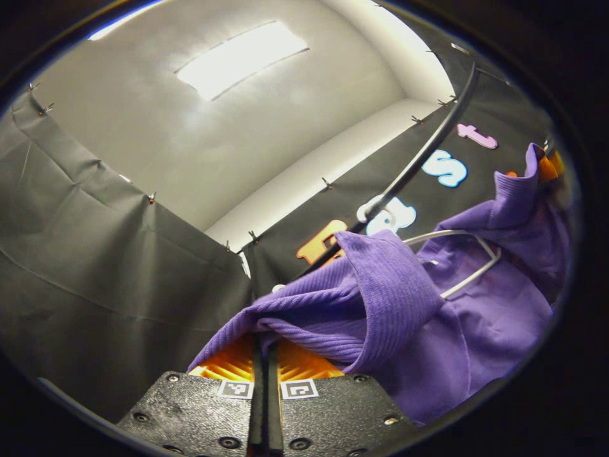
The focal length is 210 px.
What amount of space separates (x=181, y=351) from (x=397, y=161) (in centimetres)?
115.6

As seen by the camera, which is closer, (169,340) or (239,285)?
(169,340)

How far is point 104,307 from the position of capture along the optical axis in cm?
25.6

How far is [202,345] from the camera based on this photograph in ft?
1.449

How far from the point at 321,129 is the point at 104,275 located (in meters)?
2.375

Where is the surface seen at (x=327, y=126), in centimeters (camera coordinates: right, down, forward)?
(31.5, -131.9, 206.4)

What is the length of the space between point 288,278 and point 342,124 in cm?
214.8

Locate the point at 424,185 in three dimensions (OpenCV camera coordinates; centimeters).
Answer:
(45.8, -17.9, 65.5)

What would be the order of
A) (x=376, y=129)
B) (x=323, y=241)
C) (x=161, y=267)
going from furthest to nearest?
(x=376, y=129) → (x=323, y=241) → (x=161, y=267)

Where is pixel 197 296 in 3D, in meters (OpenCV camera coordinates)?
(-0.356, 0.268, 0.585)

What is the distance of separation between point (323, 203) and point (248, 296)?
60.7 centimetres

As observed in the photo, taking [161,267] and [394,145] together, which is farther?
[394,145]

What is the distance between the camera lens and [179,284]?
54.4 cm

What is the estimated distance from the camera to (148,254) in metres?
0.503

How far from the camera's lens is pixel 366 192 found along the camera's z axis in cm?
85.4

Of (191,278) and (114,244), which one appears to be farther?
(191,278)

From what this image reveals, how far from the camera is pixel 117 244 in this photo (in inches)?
15.72

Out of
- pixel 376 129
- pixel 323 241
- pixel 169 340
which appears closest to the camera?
pixel 169 340

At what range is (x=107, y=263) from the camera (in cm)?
33.3

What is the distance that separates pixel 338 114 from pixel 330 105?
0.560 ft

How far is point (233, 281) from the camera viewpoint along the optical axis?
0.849m

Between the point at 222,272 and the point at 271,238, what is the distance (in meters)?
0.319
